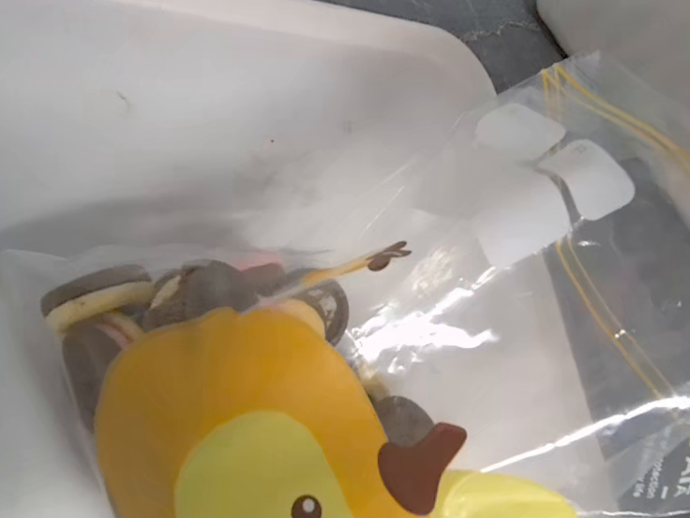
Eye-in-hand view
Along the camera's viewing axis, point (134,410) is 162 mm out.
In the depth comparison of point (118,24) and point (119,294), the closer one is point (119,294).
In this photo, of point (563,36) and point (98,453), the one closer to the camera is point (98,453).
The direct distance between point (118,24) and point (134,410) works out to 140 mm.
